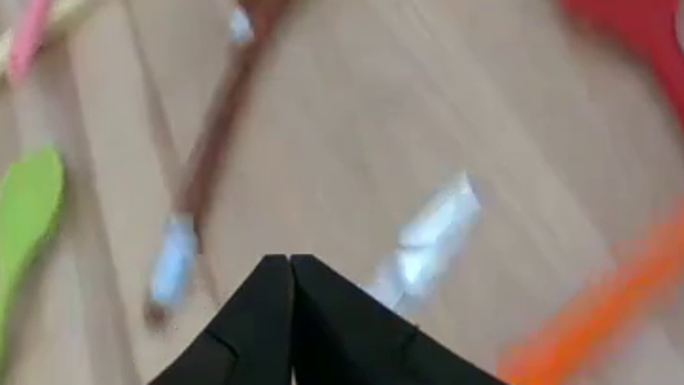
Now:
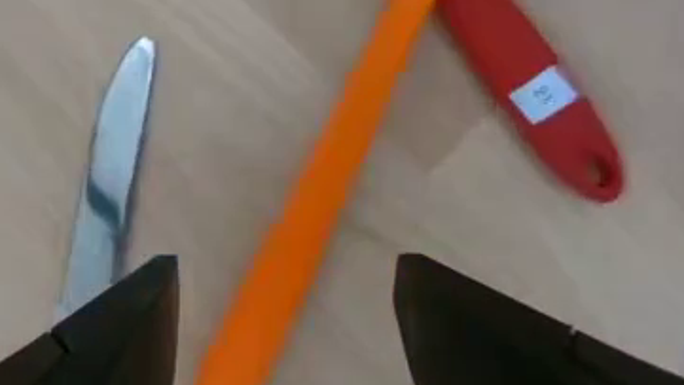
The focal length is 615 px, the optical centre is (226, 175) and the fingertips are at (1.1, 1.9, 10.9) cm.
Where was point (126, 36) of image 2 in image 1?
[452, 169]
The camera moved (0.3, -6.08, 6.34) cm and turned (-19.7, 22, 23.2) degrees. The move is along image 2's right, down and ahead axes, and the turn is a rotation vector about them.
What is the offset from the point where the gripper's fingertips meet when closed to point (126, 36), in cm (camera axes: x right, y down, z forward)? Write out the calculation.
In image 1: (452, 169)
Lens distortion: small
Without the rotation = (452, 169) rotated by (19.7, -22, -23.2) degrees = (153, -87)
Disparity in y = -87 - 36 = -123 px
Pixels from centre = -87 - 175 = -262 px
Depth = (focal length * move down - pixels from centre * move ahead) / disparity = (615 * (-6.08) - (-262) * 6.34) / (-123) = (-3739.2 - (-1661.08)) / (-123) = -2078.12 / (-123) = 16.9 cm
Right of the camera = (x - centre x) * depth / focal length = (126 - 226) * 16.9 / 615 = -2.7 cm
Down from the camera = (y - centre y) * depth / focal length = (36 - 175) * 16.9 / 615 = -3.8 cm
From the fingertips = (right, down, depth) - fingertips = (-2.7, -3.8, 16.9) - (1.1, 1.9, 10.9) = (-3.8, -5.7, 6.0) cm
Would the fingertips close on that exact spot? no
